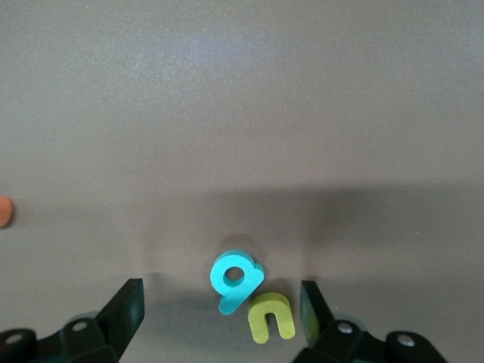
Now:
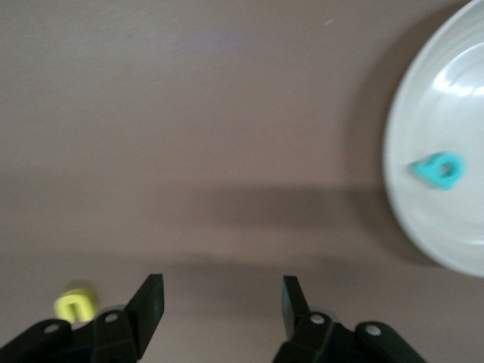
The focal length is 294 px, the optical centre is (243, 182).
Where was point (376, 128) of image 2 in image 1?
out of view
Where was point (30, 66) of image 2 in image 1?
out of view
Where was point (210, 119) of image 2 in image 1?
[455, 13]
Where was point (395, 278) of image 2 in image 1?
out of view
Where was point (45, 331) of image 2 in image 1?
on the gripper
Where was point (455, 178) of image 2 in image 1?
out of view
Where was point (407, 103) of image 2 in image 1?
out of view
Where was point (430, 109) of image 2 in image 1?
out of view
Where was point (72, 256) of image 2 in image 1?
[257, 247]
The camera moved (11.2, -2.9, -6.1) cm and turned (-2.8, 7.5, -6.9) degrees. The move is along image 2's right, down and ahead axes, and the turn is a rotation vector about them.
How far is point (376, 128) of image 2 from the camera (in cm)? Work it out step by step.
Match in image 1: out of view, so can't triangulate
Estimated depth ~ 20.9 cm
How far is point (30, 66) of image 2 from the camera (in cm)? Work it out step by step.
Match in image 1: out of view, so can't triangulate
Estimated depth ~ 19.1 cm
